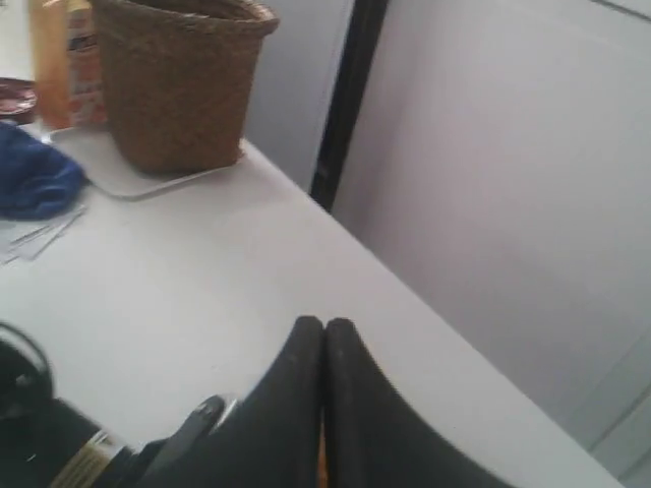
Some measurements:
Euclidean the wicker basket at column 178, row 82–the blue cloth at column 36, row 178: 20.1 centimetres
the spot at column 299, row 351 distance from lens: 9.8 centimetres
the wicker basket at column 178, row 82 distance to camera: 61.4 centimetres
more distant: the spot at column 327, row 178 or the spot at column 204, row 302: the spot at column 327, row 178
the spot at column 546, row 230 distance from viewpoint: 97.5 centimetres
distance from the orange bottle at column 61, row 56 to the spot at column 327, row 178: 79.8 centimetres
